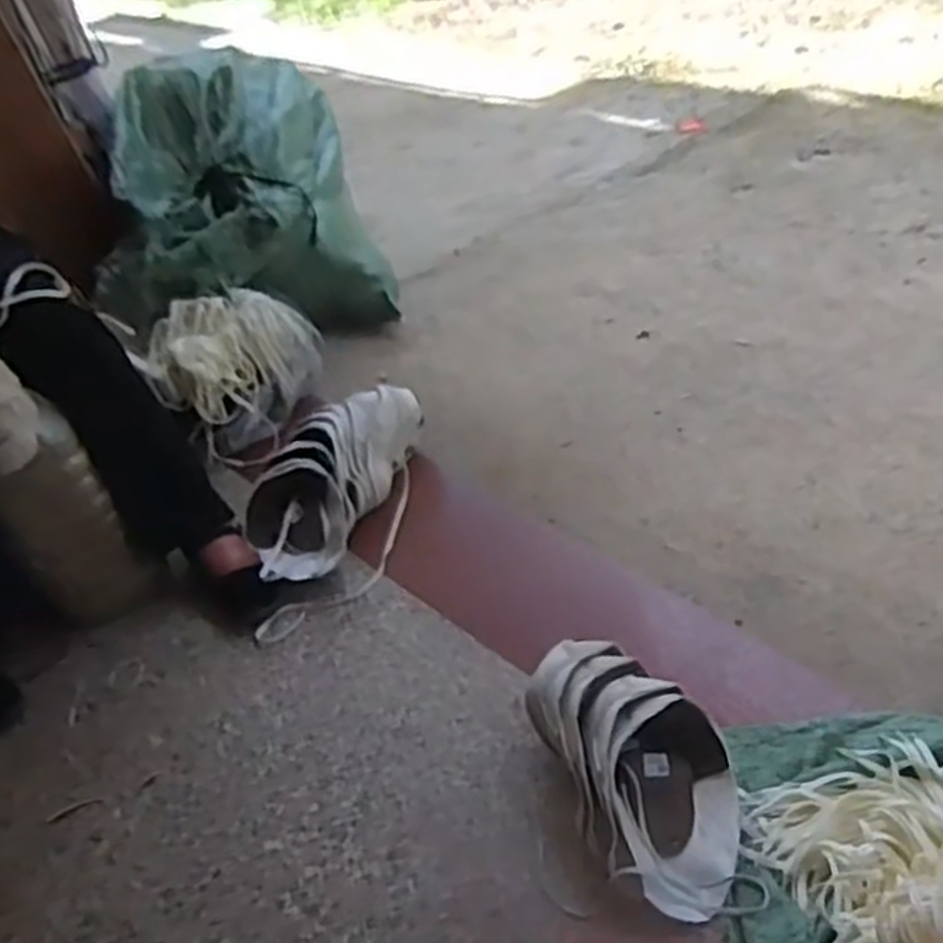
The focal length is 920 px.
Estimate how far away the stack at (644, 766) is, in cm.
97.5
